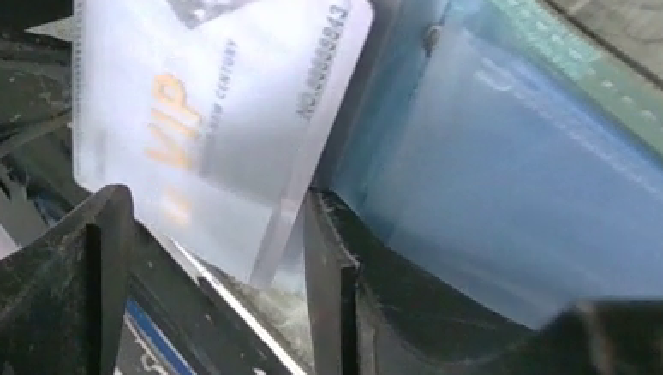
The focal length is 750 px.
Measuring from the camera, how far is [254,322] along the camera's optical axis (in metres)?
0.22

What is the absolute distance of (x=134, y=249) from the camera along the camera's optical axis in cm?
25.7

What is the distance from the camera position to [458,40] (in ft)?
0.36

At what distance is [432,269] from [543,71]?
4.6 cm

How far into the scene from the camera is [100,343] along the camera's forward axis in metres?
0.12

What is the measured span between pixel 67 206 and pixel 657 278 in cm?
22.7

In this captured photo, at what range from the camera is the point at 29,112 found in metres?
0.16

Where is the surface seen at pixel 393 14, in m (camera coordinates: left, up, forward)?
(-0.009, 0.027, 0.114)

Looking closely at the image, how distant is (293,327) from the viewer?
0.668ft

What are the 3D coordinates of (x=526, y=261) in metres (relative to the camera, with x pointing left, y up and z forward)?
(-0.030, -0.011, 0.121)

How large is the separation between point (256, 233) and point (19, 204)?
8.12 inches

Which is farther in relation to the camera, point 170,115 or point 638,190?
point 170,115

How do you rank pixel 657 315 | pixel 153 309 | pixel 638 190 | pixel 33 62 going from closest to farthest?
1. pixel 657 315
2. pixel 638 190
3. pixel 33 62
4. pixel 153 309

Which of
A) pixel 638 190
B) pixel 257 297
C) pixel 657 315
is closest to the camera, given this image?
pixel 657 315

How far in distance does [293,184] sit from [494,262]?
3.8cm

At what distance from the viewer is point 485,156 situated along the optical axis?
116 mm

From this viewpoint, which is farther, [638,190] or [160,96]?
[160,96]

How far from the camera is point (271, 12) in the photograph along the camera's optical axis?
117 mm

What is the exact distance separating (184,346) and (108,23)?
0.16 meters

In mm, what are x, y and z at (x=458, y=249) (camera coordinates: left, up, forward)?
(-21, -10, 130)

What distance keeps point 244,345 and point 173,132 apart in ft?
0.34

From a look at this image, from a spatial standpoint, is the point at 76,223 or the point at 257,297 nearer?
the point at 76,223

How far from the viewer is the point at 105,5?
13.2 centimetres
